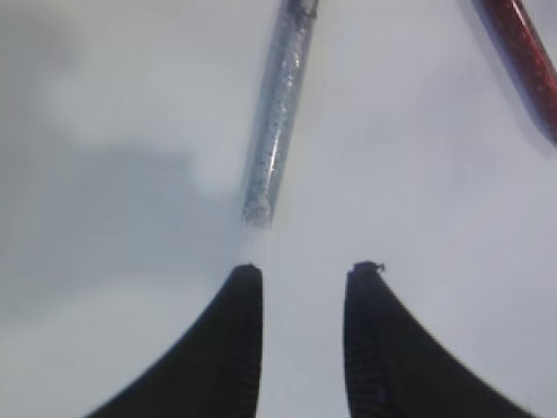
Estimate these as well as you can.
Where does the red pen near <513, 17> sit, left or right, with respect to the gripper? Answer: Right.
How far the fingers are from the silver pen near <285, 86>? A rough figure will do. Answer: 14cm.
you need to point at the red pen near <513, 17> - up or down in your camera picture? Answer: Up.
